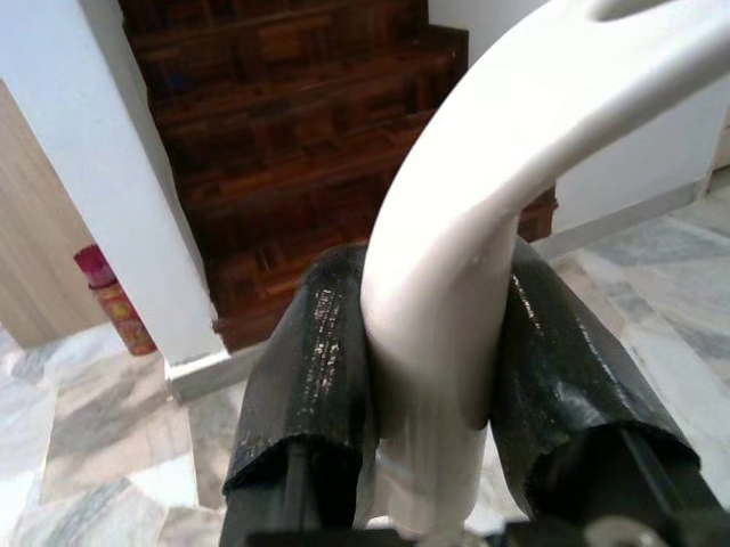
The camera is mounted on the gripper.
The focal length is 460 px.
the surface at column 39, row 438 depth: 107.4 cm
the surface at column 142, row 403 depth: 111.0 cm
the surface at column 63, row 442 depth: 104.9 cm
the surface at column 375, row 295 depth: 6.3 cm
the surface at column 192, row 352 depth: 104.0 cm
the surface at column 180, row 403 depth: 108.5 cm
